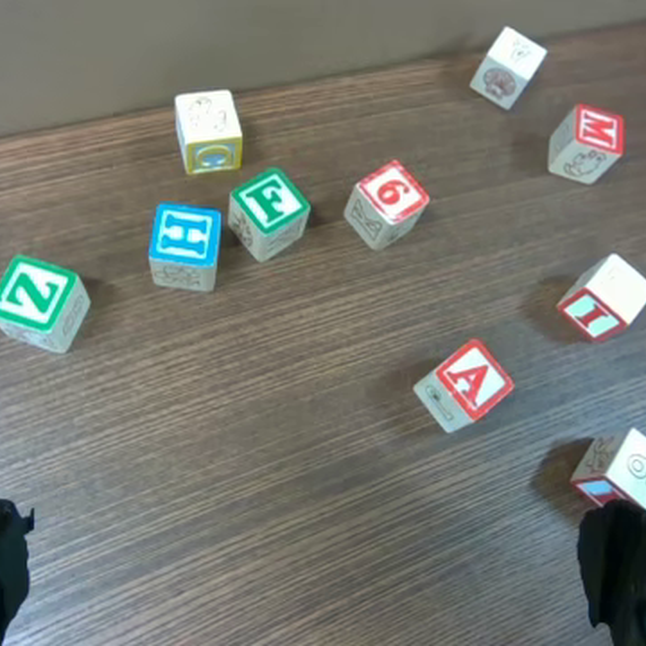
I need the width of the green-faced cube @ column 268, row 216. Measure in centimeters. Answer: 3.9 cm
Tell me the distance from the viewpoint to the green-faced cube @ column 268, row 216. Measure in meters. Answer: 0.285 m
